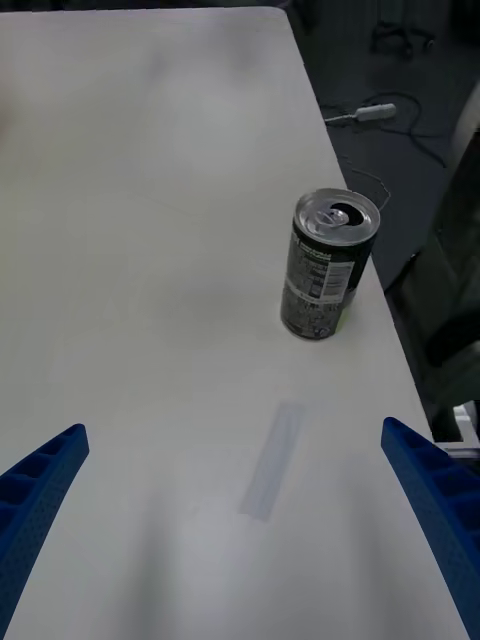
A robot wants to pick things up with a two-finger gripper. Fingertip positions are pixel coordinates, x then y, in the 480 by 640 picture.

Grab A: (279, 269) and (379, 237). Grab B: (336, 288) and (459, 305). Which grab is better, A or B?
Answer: A

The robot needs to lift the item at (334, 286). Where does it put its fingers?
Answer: [[275, 240], [385, 261]]

